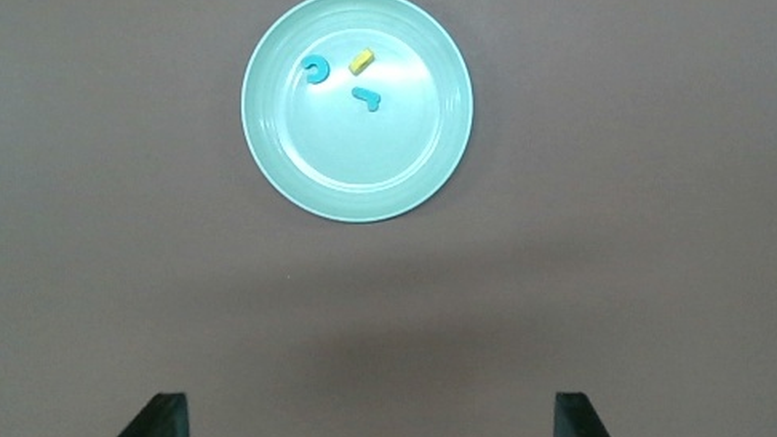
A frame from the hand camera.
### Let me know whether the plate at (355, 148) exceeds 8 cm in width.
yep

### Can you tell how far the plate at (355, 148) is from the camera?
21.7 in

